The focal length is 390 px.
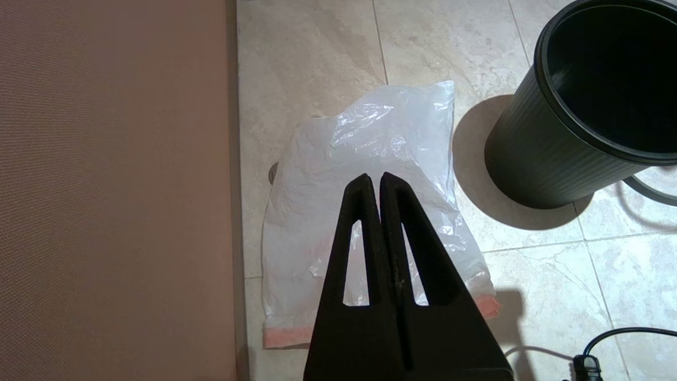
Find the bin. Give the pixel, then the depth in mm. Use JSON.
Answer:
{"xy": [547, 157], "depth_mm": 548}

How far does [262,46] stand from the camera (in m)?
0.83

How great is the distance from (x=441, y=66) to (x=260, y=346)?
64.9 cm

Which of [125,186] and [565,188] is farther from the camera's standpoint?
[565,188]

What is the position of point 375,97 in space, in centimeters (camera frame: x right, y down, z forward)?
(5.4, -13.9, 60.1)

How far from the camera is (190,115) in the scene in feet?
1.59

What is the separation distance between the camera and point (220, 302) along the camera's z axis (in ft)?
1.68

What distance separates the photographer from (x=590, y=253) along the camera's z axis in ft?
2.25

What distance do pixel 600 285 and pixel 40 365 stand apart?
76.6 cm

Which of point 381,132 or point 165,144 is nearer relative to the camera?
point 165,144

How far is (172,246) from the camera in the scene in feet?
1.27

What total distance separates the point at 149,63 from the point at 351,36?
0.55 metres

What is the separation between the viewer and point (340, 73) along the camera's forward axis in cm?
81.8

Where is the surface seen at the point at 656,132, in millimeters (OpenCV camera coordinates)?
(469, -86, 580)

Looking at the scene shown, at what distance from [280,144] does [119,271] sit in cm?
47.2

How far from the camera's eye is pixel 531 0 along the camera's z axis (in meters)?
0.92

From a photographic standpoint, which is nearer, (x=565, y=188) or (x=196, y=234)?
(x=196, y=234)

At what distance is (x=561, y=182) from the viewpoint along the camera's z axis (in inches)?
22.97
